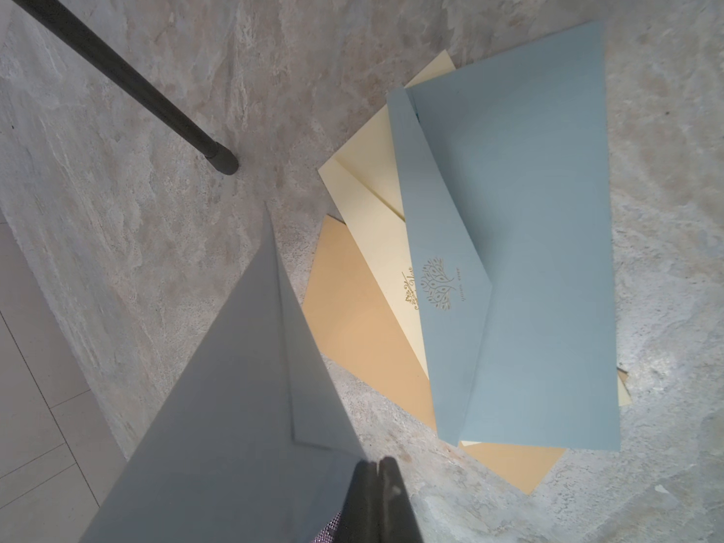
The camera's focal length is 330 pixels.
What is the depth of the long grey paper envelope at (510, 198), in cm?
19.3
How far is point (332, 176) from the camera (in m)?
0.245
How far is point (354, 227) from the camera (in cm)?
24.8
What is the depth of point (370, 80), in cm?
21.6
